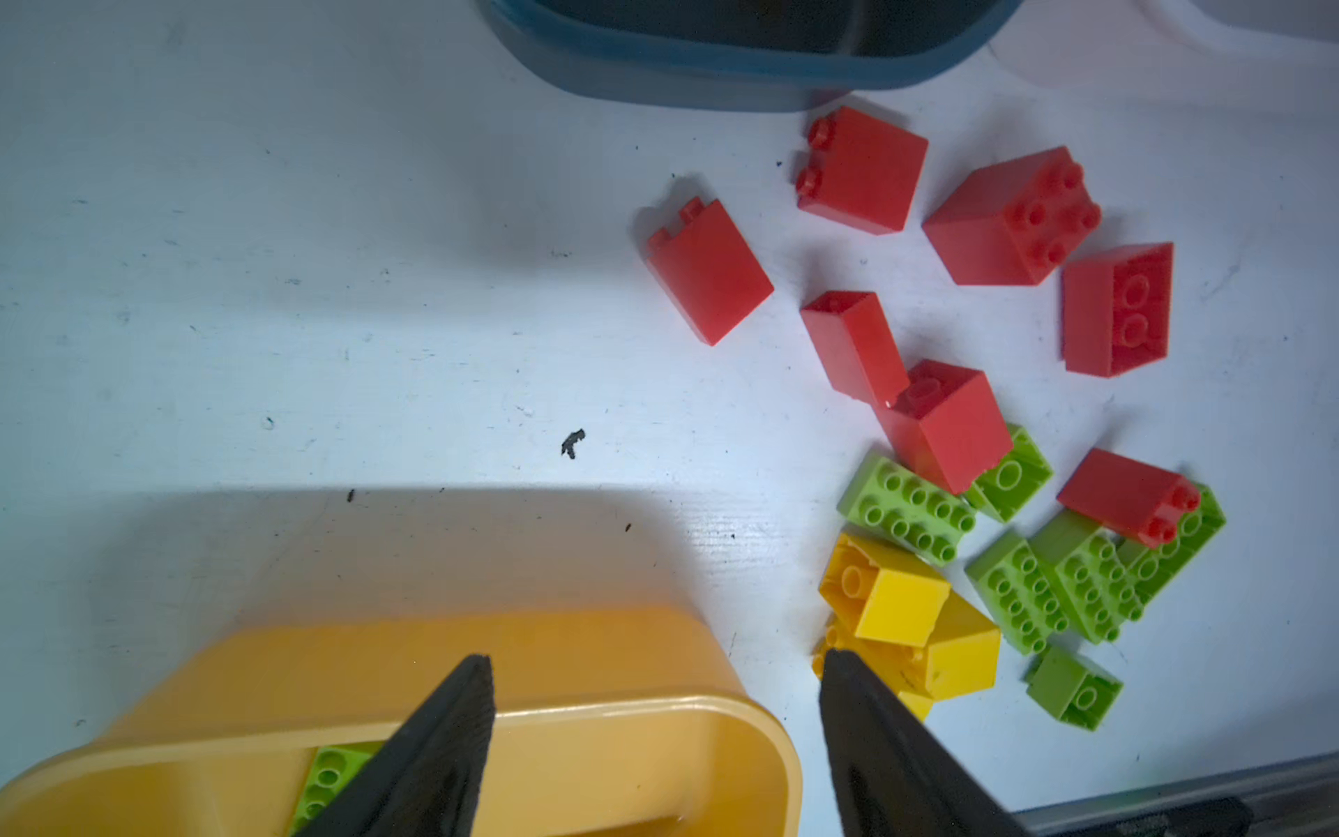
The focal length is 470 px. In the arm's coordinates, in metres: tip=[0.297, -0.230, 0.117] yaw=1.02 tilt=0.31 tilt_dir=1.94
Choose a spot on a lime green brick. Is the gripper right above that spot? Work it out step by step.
Lime green brick: pixel (895, 503)
Where the gripper would land: (614, 484)
Error right in the picture: about 0.129 m
Error up in the picture: about -0.017 m
Picture right, in the arm's axes = (cos(yaw), sin(yaw)) = (cos(1.02), sin(1.02)) = (0.523, 0.852)
Picture up, in the arm's axes = (-sin(yaw), cos(yaw)) = (-0.852, 0.523)
Move = error right * picture right + error up * picture up = 0.129 * (0.523, 0.852) + (-0.017) * (-0.852, 0.523) = (0.082, 0.101) m
Target = tip + move = (0.297, -0.230) + (0.082, 0.101) = (0.379, -0.129) m
Length of the move = sqrt(0.082^2 + 0.101^2) = 0.130 m
Lined up (within 0.02 m)? 0.130 >= 0.02, so no
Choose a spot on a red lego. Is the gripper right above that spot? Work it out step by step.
Red lego: pixel (1015, 219)
Where the gripper would land: (614, 484)
Error right in the picture: about 0.141 m
Error up in the picture: about 0.095 m
Picture right, in the arm's axes = (cos(yaw), sin(yaw)) = (cos(1.02), sin(1.02)) = (0.523, 0.852)
Picture up, in the arm's axes = (-sin(yaw), cos(yaw)) = (-0.852, 0.523)
Move = error right * picture right + error up * picture up = 0.141 * (0.523, 0.852) + 0.095 * (-0.852, 0.523) = (-0.007, 0.170) m
Target = tip + move = (0.297, -0.230) + (-0.007, 0.170) = (0.290, -0.060) m
Length of the move = sqrt((-0.007)^2 + 0.170^2) = 0.170 m
Lined up (within 0.02 m)? 0.170 >= 0.02, so no
